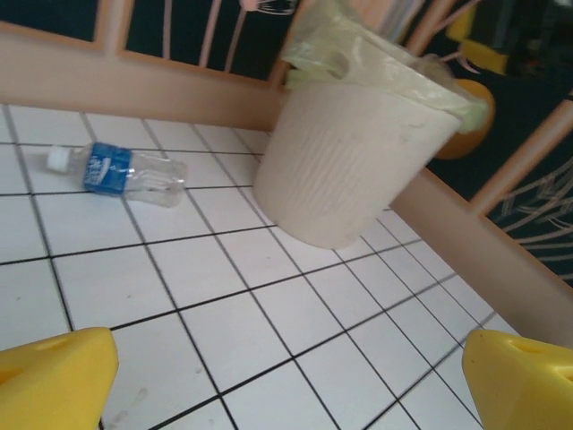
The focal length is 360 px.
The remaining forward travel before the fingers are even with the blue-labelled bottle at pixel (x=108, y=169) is 34 centimetres.
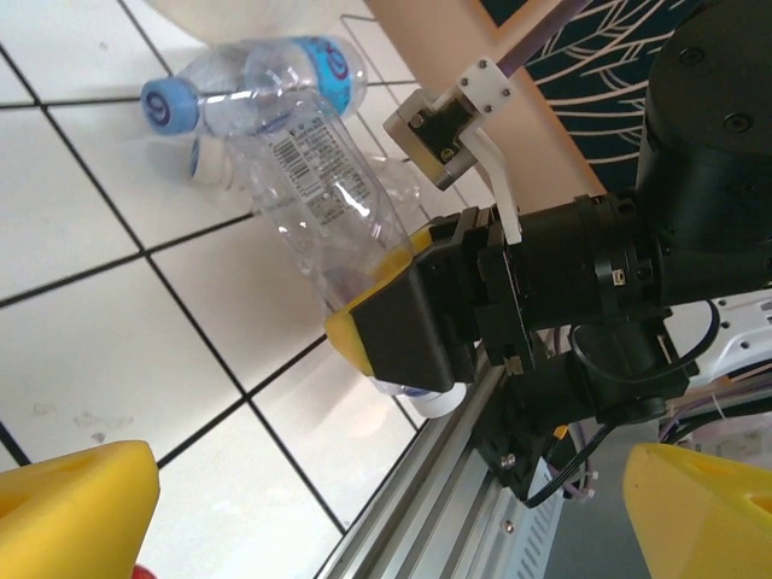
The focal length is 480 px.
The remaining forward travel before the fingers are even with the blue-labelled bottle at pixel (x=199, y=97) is 24 centimetres.
